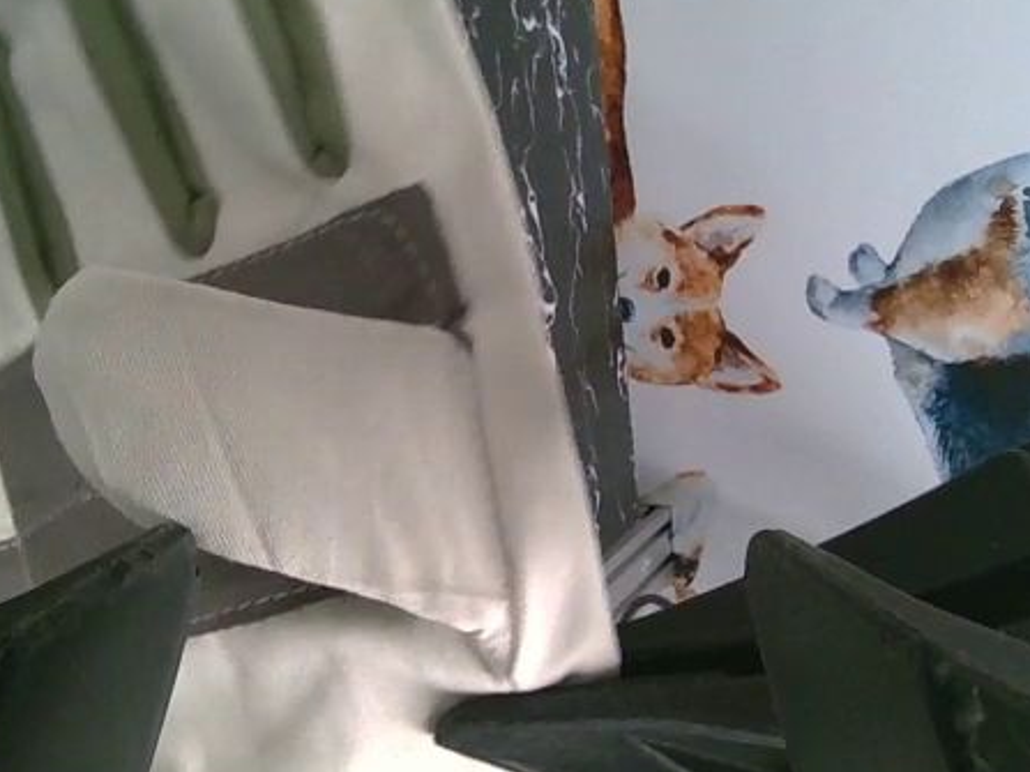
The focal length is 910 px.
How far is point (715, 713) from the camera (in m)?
0.164
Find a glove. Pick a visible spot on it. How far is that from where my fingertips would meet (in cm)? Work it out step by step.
Where the fingertips would meet: pixel (468, 548), depth ~ 14.9 cm
Glove: pixel (314, 381), depth ~ 15.5 cm
Forward = object depth - fingertip depth = 15.5 - 14.9 = 0.6 cm
Right of the fingertips ~ -2.6 cm
Down from the fingertips ~ -2.8 cm
Straight-line distance = sqrt(forward**2 + right**2 + down**2) = sqrt(0.6**2 + (-2.6)**2 + (-2.8)**2) = 3.9 cm
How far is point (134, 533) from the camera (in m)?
0.159
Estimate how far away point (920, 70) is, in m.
0.593
